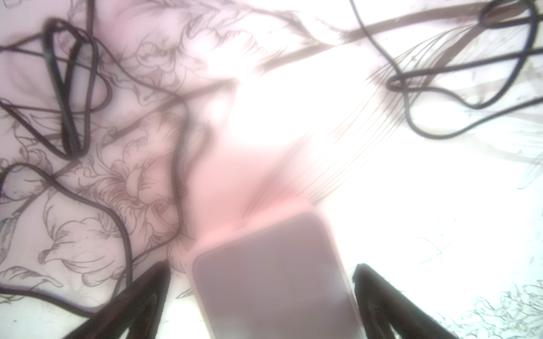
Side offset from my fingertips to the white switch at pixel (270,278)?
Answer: 0.005 m right
